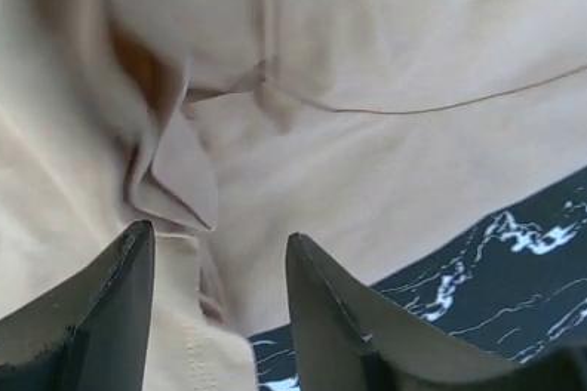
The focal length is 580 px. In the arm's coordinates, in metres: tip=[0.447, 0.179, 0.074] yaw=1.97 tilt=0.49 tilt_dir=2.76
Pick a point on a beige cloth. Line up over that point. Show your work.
Beige cloth: at (406, 12)
Where the gripper would land: (170, 165)
Offset right in the image ≈ 0.092 m
Offset up in the image ≈ 0.035 m
Image right, in the arm's axes = (cos(yaw), sin(yaw)) = (cos(1.97), sin(1.97)) = (-0.389, 0.921)
Image up, in the arm's axes = (-sin(yaw), cos(yaw)) = (-0.921, -0.389)
Move = offset right * image right + offset up * image up = 0.092 * (-0.389, 0.921) + 0.035 * (-0.921, -0.389) = (-0.068, 0.071) m
New position = tip + move = (0.447, 0.179) + (-0.068, 0.071) = (0.379, 0.250) m
Distance to move = sqrt((-0.068)^2 + 0.071^2) = 0.098 m
Lined up before the move (within 0.02 m)? 0.098 >= 0.02, so no
